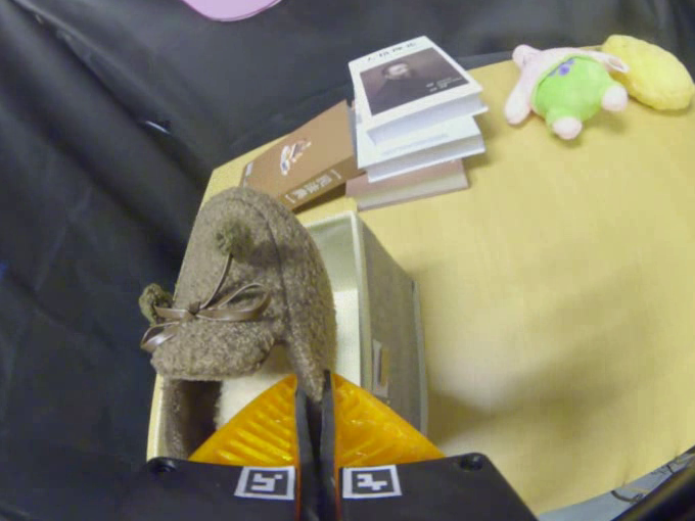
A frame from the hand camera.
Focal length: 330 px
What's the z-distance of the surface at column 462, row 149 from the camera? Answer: 15 in
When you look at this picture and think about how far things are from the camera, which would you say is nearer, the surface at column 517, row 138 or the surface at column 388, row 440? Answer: the surface at column 388, row 440
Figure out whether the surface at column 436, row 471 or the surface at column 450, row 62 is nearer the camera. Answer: the surface at column 436, row 471
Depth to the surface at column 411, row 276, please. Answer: 16 in
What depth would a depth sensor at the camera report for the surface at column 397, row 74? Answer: 18 in
